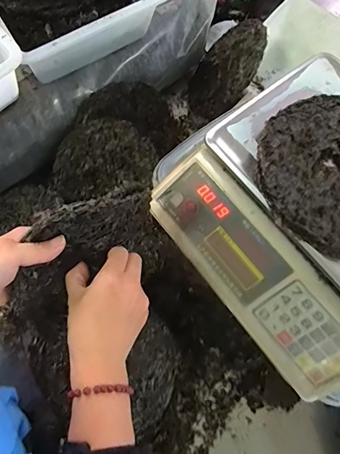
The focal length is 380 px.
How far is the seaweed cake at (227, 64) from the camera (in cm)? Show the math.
Edges: (258, 18), (196, 119)
Actual span ≈ 24.2 cm
Apparent span = √((258 − 196)² + (119 − 18)²) = 119 px
Distance = focal length × actual span / apparent span = 380 × 24.2 / 119 = 77.3 cm
